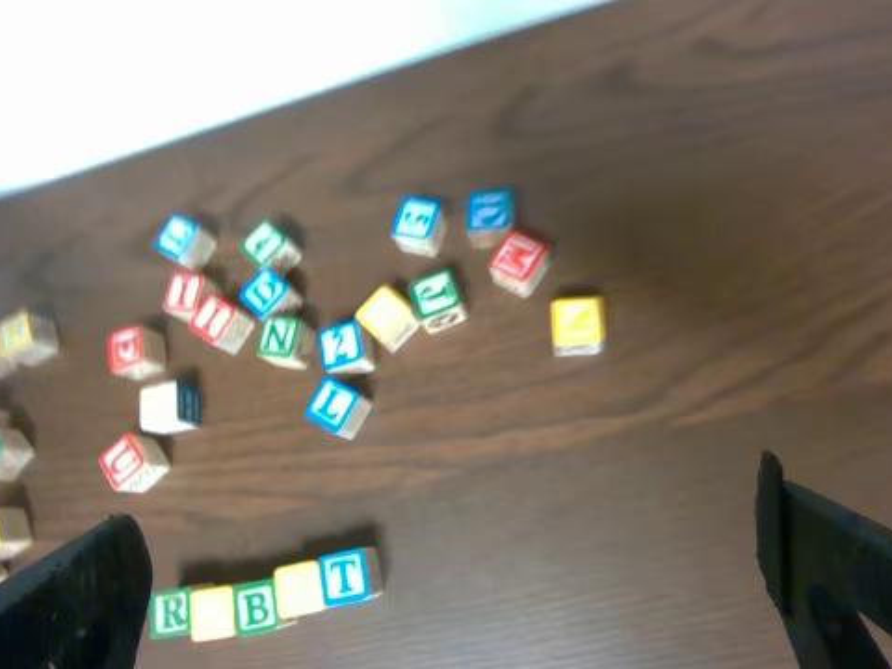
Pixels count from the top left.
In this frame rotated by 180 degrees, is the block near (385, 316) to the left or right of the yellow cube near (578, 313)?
Right.
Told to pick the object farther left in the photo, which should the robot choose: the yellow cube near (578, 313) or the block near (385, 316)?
The block.
